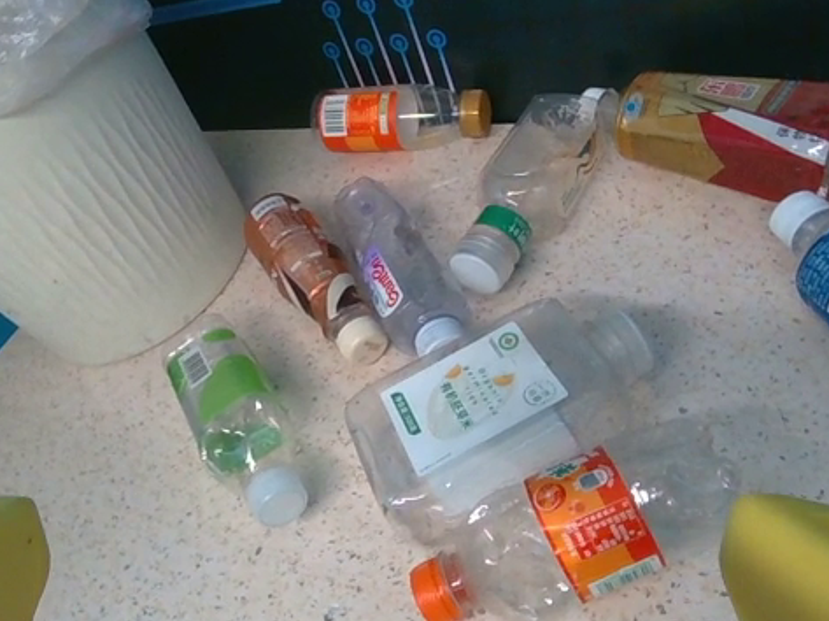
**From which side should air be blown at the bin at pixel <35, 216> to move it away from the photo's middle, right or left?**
Right

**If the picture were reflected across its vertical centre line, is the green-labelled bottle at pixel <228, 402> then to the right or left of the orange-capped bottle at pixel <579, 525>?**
Right

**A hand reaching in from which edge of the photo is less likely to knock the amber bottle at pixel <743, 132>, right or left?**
Left

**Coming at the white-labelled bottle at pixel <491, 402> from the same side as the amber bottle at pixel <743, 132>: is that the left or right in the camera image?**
Right

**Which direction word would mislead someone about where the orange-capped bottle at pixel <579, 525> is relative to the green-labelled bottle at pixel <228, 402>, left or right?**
Left

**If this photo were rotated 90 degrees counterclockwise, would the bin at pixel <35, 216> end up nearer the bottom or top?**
Bottom

